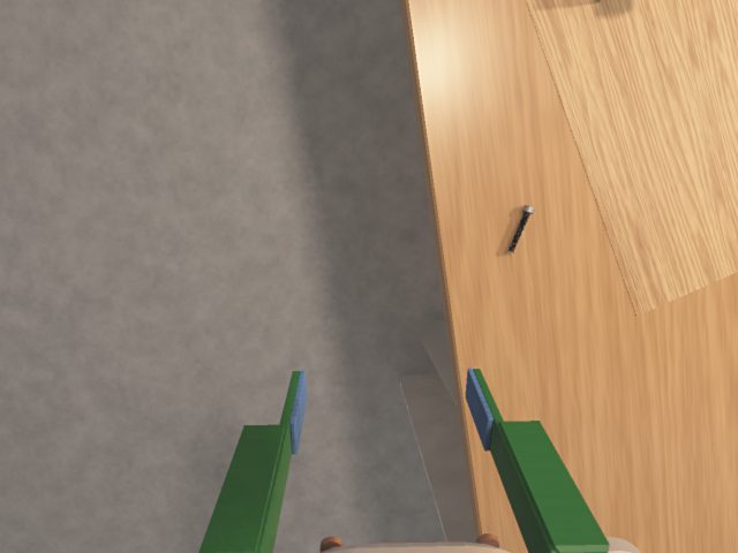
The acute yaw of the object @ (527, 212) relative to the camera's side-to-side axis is 69°.
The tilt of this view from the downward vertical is 10°.
